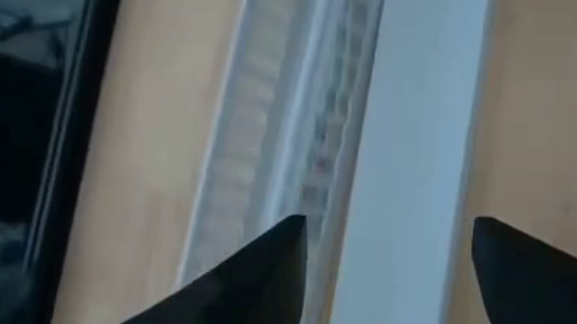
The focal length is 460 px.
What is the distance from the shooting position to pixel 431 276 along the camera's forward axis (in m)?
0.181

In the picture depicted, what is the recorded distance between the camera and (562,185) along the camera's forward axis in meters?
0.158

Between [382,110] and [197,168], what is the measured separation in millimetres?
132

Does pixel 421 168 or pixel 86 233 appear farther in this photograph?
pixel 86 233

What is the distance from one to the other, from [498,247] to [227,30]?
24.4 cm

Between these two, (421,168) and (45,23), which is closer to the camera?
(421,168)

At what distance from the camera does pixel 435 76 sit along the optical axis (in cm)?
19.3

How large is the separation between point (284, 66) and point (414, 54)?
0.080 metres

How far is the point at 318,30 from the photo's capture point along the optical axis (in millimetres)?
207

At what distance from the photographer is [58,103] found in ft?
1.263

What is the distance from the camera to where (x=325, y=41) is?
0.691 ft

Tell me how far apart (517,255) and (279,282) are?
43mm

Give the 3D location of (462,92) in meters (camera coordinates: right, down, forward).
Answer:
(0.074, -0.030, 0.185)

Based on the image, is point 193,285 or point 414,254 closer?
point 193,285

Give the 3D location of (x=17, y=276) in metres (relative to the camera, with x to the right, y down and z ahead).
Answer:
(-0.194, 0.083, 0.358)

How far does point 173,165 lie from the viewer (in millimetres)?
306

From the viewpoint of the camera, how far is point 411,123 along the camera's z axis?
0.196 metres
